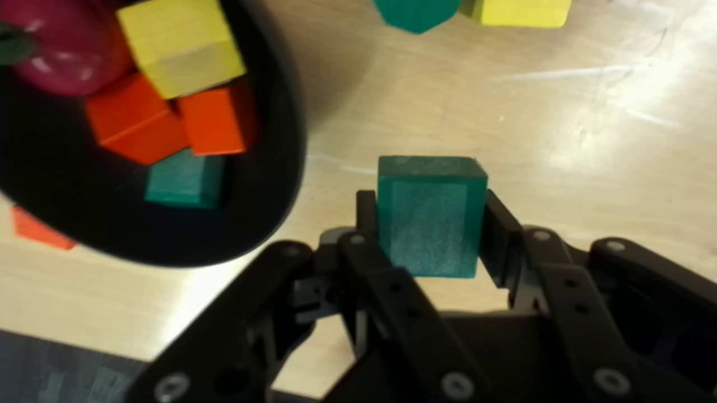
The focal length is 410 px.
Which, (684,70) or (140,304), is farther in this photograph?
(140,304)

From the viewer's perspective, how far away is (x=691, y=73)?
20.1 centimetres

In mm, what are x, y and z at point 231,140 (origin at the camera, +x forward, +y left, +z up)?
(208, 65, 32)

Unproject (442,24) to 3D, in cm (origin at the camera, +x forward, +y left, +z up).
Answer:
(20.1, -4.0, 8.7)

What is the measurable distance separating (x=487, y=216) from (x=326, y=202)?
0.14 m

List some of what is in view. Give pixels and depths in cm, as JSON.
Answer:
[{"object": "green block", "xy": [429, 235], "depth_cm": 14.7}, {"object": "yellow block", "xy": [184, 47], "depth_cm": 17.7}]

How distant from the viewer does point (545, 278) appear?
0.10 m

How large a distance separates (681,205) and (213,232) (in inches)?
10.69

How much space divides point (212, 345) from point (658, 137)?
0.799 feet

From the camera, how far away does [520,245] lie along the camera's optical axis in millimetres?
126

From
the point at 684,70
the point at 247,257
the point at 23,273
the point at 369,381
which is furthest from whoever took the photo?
the point at 23,273

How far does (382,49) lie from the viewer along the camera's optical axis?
210mm

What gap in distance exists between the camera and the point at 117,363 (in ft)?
6.75

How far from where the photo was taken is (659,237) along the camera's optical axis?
0.846 ft

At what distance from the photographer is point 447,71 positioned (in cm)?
21.3

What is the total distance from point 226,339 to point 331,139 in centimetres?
17.1

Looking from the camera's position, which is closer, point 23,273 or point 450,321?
point 450,321

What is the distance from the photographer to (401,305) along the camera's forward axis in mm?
88
